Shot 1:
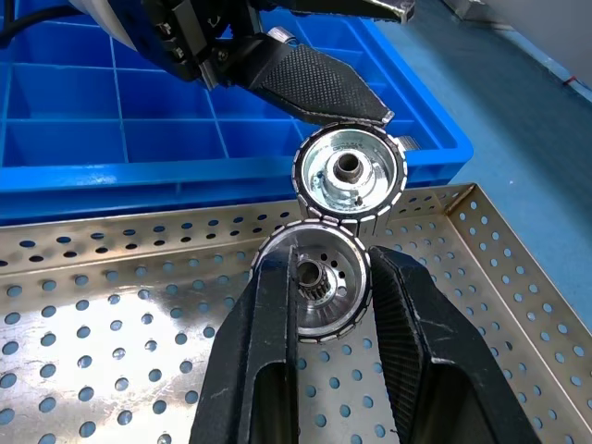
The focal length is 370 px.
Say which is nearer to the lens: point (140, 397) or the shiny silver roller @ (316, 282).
shiny silver roller @ (316, 282)
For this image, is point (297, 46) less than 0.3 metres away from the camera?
Yes
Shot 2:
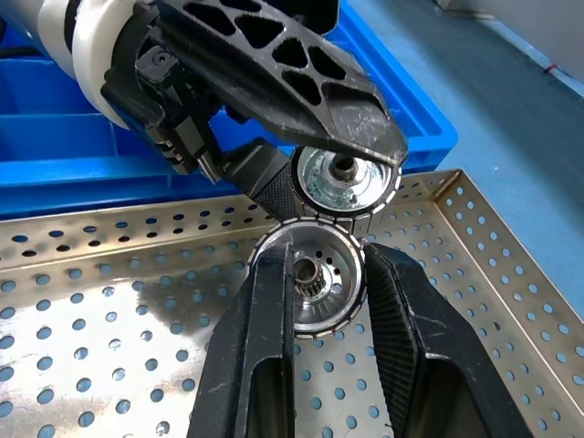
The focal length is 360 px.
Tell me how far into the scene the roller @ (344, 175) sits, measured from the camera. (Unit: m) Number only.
0.102
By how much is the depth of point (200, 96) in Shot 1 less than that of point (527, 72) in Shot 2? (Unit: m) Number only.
0.268
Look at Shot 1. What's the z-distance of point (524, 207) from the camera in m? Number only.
0.331
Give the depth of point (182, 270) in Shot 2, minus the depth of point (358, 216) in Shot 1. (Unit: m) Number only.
0.102
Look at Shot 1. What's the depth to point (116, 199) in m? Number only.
0.175
